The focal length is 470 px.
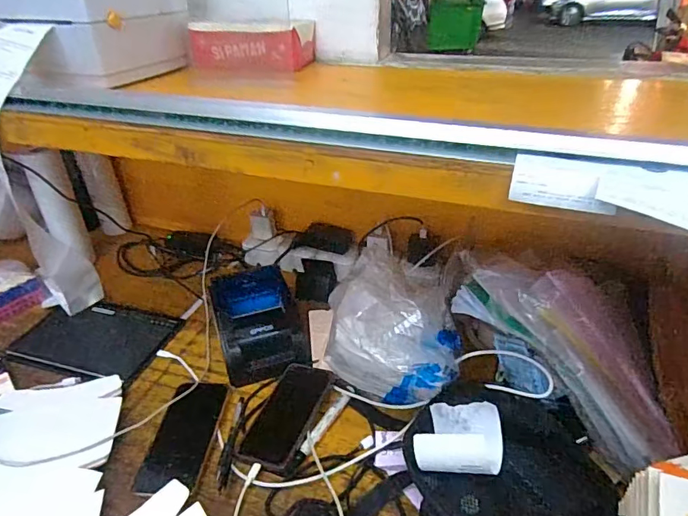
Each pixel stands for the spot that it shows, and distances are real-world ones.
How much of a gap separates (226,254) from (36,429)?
45.7 cm

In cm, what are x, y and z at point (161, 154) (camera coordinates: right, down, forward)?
(-19.8, -11.2, 51.2)

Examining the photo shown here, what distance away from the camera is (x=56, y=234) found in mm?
942

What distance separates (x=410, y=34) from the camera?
2535 mm

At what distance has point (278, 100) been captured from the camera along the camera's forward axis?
2.362 feet

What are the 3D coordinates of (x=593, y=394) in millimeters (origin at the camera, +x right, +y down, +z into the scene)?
(291, 159, 549)

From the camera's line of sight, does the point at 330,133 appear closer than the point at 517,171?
No

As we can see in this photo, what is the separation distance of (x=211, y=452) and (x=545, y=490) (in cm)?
40.5

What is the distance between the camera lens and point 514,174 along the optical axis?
1.281 ft

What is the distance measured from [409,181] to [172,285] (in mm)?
647

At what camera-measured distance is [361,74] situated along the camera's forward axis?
69.3 cm

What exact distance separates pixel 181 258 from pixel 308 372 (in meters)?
0.42

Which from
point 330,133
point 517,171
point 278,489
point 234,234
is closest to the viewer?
point 517,171

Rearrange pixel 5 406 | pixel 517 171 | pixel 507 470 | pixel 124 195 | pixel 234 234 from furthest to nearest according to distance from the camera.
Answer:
pixel 124 195
pixel 234 234
pixel 5 406
pixel 507 470
pixel 517 171

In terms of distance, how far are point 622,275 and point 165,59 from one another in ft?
2.40

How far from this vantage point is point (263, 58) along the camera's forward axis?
28.46 inches

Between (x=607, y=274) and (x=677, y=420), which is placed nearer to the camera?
(x=677, y=420)

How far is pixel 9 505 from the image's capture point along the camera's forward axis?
0.53 meters

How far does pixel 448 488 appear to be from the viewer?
0.52 m

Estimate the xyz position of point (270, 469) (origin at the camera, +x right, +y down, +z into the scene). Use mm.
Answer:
(-92, 267, 592)

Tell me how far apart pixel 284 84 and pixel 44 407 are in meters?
0.58

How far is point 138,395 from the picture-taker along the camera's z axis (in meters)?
0.70
